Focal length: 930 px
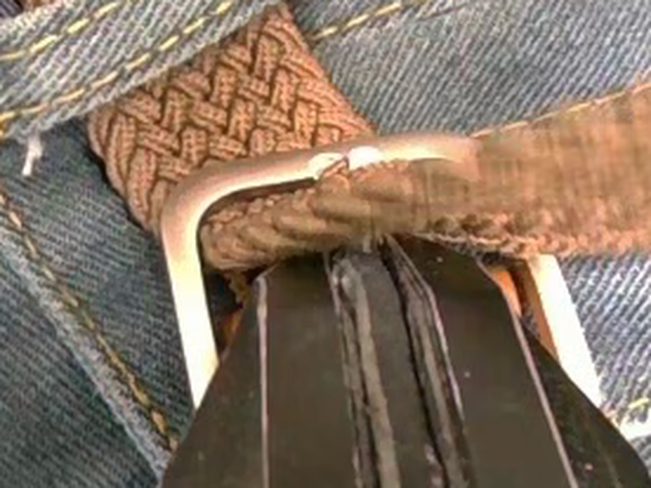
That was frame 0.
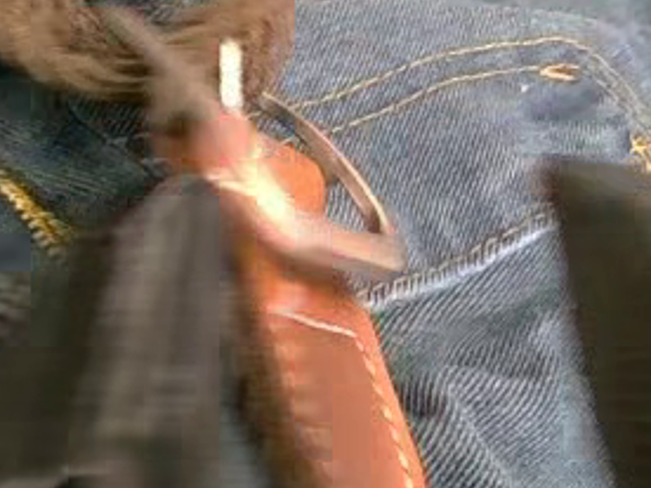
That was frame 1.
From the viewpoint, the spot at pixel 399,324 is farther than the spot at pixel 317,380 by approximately 50 mm.
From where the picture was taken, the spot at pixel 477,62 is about 190 mm away.
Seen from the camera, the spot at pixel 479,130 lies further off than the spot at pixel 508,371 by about 27 mm.
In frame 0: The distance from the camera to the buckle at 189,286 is 90 mm.
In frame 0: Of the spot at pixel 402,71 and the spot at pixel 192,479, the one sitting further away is the spot at pixel 402,71.
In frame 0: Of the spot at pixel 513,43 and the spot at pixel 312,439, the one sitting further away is the spot at pixel 513,43.
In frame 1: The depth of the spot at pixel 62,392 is 64 mm.
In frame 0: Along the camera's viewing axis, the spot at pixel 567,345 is 90 mm out.
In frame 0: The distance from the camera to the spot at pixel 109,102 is 101 mm.
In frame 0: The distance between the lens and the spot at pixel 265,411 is 65 mm.
